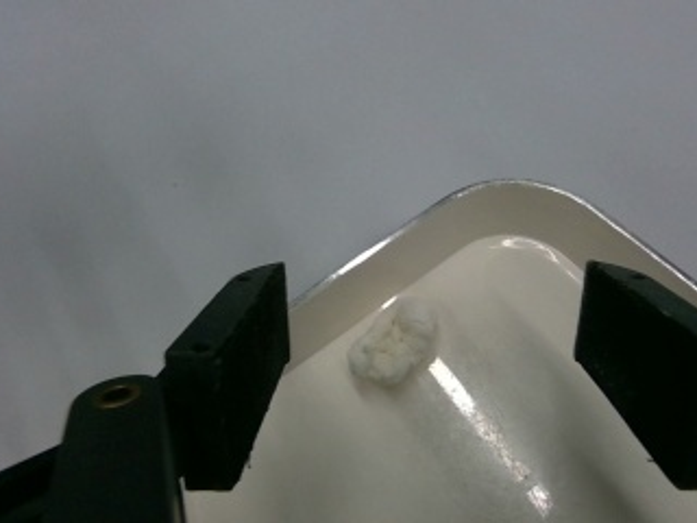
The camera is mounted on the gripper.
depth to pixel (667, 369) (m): 0.07
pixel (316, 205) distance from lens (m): 0.17
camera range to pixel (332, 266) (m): 0.15
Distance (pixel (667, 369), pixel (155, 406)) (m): 0.07
